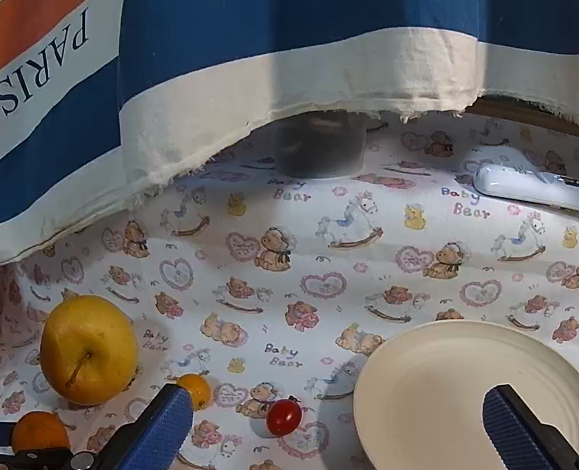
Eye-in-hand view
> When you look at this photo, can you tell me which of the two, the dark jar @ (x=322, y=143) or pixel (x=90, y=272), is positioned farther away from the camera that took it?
pixel (x=90, y=272)
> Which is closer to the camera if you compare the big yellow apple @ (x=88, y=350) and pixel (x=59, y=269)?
big yellow apple @ (x=88, y=350)
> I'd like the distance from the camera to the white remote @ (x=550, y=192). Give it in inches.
8.2
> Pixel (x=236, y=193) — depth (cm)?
27.0
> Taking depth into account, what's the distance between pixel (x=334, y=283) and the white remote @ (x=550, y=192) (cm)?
18.7
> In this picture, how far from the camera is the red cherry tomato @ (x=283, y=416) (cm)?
21.6
